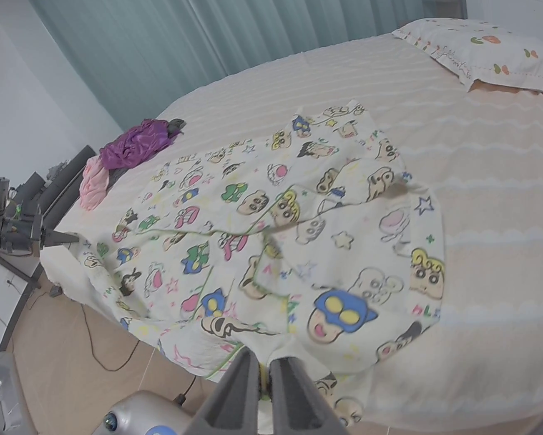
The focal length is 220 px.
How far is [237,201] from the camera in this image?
1.064 feet

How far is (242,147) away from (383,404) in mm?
457

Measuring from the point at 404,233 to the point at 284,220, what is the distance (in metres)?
0.136

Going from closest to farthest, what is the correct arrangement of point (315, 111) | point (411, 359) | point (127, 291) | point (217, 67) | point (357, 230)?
point (411, 359)
point (357, 230)
point (127, 291)
point (315, 111)
point (217, 67)

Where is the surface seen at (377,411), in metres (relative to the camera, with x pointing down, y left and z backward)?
(0.157, -0.091, -0.127)

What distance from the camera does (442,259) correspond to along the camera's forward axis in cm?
16.9

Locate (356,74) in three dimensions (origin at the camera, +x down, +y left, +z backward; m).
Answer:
(-0.420, -0.252, -0.550)

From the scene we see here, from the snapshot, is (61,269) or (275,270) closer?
(275,270)

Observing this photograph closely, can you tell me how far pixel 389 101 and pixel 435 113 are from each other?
103 mm

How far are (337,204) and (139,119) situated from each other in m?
2.607

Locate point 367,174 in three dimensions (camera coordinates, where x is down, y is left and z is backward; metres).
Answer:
(-0.051, -0.113, -0.243)

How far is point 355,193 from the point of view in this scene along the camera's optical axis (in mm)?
239

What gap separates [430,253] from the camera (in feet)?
0.577

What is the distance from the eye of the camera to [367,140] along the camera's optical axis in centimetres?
30.7

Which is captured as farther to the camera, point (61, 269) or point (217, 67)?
point (217, 67)

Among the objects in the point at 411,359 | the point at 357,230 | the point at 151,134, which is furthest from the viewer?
the point at 151,134

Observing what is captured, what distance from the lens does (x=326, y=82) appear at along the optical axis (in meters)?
0.574

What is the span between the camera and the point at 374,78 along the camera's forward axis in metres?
0.491

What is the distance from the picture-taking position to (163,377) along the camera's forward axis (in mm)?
565

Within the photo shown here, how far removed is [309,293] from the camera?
0.178m

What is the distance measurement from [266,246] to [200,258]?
0.318ft

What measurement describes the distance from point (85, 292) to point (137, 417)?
0.295m
